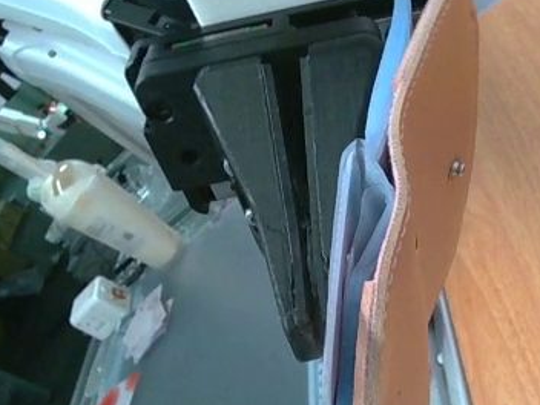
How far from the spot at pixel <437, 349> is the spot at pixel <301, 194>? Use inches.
Estimated: 11.1in.
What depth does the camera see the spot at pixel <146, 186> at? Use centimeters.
Approximately 114.3cm.
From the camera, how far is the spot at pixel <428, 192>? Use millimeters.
Looks like 113mm.
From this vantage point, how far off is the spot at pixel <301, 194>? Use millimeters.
Approximately 150mm.
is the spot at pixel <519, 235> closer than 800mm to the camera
Yes
